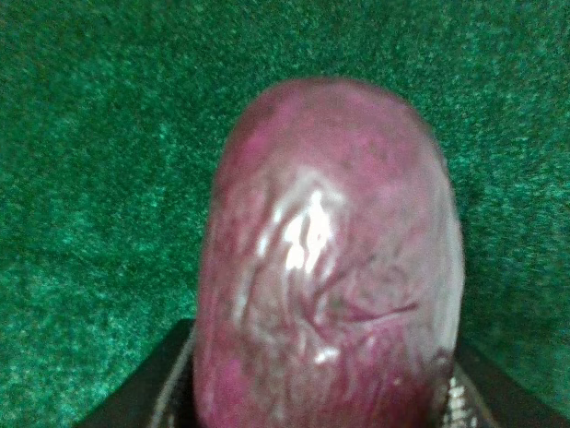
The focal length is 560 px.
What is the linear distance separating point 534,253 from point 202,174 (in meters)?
0.164

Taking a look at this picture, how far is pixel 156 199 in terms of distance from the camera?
23.6 cm

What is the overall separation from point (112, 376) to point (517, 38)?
23.8cm

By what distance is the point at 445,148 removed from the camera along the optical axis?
0.258 metres

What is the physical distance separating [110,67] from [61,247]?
76 mm

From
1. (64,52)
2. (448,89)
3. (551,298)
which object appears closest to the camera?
(64,52)

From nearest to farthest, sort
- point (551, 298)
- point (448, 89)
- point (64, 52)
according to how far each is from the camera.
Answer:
point (64, 52) → point (448, 89) → point (551, 298)

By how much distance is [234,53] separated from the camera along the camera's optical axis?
23.6 centimetres

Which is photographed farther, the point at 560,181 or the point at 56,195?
the point at 560,181

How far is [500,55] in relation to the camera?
0.259m

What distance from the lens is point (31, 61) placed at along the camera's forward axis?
222mm

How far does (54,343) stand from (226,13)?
15.4cm

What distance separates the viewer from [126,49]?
0.227m

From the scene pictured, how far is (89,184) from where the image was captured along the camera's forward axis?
23.0 centimetres

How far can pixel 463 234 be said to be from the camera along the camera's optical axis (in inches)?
10.46

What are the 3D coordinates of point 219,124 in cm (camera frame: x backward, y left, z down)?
(-23.8, 2.8, -3.8)

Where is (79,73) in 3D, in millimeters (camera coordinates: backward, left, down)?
(-225, 82, -56)

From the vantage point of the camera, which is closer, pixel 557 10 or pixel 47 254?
pixel 47 254

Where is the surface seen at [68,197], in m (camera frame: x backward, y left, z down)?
(-0.230, 0.088, -0.007)

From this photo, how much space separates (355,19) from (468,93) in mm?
62

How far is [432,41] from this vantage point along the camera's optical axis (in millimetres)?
252

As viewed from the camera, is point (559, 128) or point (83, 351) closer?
point (83, 351)

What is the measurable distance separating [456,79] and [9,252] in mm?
205
